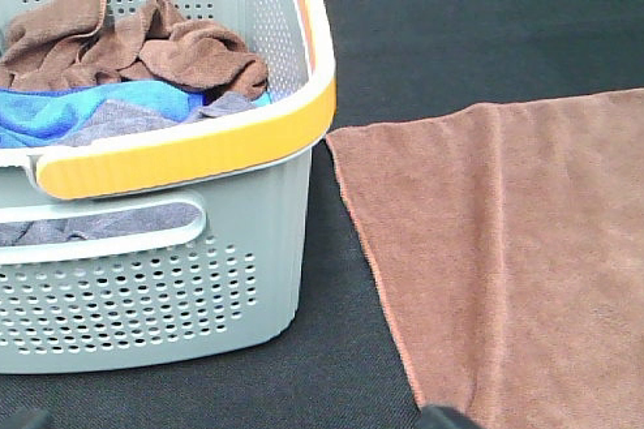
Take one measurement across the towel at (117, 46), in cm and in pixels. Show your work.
Actual size: about 21.0 cm
Edge pixels: (7, 41), (248, 52)
Size in the image = sqrt((248 - 7)^2 + (52 - 41)^2) = 241 px
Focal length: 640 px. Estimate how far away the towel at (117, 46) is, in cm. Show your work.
Depth = focal length * actual size / size in the image = 640 * 21.0 / 241 = 55.8 cm
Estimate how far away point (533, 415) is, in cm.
39.0
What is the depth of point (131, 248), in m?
0.33
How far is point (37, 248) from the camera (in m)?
0.33
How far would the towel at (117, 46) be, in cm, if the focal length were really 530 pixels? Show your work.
Depth = focal length * actual size / size in the image = 530 * 21.0 / 241 = 46.2 cm
